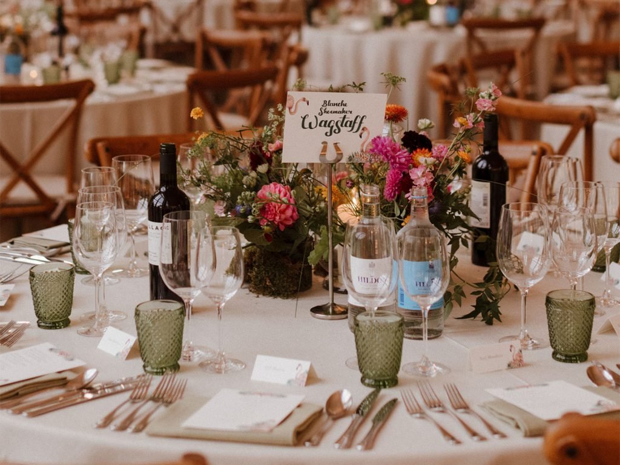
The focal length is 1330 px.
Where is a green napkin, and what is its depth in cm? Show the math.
Position in the image: (271, 437)
Edges: (151, 423), (308, 427)
Span in pixels = sqrt((308 - 151)^2 + (427 - 423)^2) = 157 px
True span ≈ 21.6 cm
Distance from the camera = focal length * true span / span in pixels = 1330 * 21.6 / 157 = 183.0 cm
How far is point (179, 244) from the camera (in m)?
2.061
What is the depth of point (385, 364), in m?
1.964
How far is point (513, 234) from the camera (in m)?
2.142
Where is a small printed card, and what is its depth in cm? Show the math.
Position in the image: (243, 411)
Edges: (181, 424), (301, 402)
Span in pixels = sqrt((301 - 181)^2 + (424 - 402)^2) = 122 px
True span ≈ 17.0 cm
Distance from the camera = focal length * true span / span in pixels = 1330 * 17.0 / 122 = 185.3 cm
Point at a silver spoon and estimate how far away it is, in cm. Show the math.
Position in the image: (68, 389)
Edges: (3, 408), (98, 372)
Span in pixels = sqrt((98 - 3)^2 + (408 - 372)^2) = 102 px
True span ≈ 15.2 cm
Distance from the camera = focal length * true span / span in pixels = 1330 * 15.2 / 102 = 198.2 cm
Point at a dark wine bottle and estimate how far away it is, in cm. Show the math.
Position in the image: (156, 217)
Edges: (154, 300), (170, 145)
Span in pixels = sqrt((170 - 154)^2 + (300 - 145)^2) = 156 px
True span ≈ 26.9 cm
Distance from the camera = focal length * true span / span in pixels = 1330 * 26.9 / 156 = 229.3 cm
